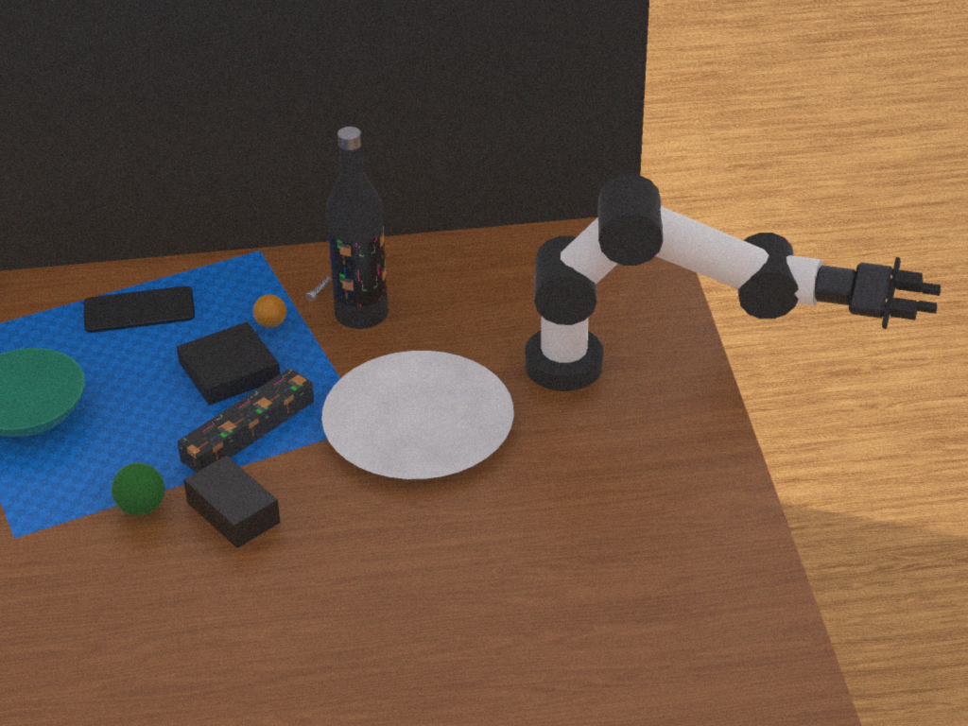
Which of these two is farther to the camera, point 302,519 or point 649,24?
point 649,24

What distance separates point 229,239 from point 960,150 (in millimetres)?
2058

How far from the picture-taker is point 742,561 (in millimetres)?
2277

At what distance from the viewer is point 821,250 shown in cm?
413.5

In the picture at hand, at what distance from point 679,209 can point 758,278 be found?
179.8 cm

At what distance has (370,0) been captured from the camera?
2846mm

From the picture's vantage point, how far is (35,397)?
2.514 m

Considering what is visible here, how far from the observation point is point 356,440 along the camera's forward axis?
243.5 centimetres

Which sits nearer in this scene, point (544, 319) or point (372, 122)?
point (544, 319)

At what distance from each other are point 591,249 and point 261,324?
0.505 meters

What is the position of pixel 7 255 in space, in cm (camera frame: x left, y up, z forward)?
(77.8, 17.5, 305.8)

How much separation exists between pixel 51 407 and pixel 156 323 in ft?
0.692

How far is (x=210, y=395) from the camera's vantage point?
8.178 ft

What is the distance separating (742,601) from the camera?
2.227 m

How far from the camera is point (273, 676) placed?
214.8 cm

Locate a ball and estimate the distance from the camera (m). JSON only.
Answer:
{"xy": [269, 311], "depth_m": 2.595}

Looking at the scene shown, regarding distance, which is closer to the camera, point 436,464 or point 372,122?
point 436,464

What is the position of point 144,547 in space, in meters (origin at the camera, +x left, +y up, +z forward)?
(0.418, -0.227, 2.306)

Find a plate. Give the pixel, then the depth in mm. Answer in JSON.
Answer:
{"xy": [418, 414], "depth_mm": 2479}
